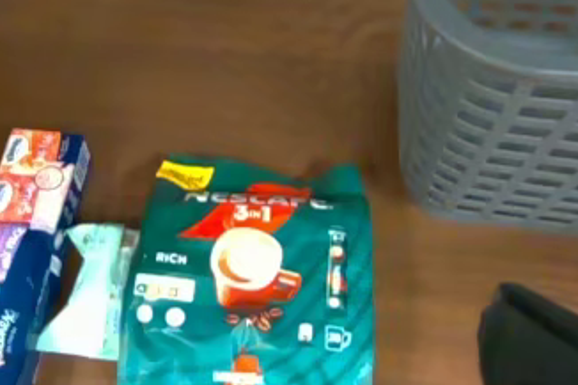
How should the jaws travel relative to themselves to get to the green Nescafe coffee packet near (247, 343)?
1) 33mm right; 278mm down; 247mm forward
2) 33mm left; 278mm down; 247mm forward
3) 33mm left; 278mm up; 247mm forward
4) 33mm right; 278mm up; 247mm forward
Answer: 1
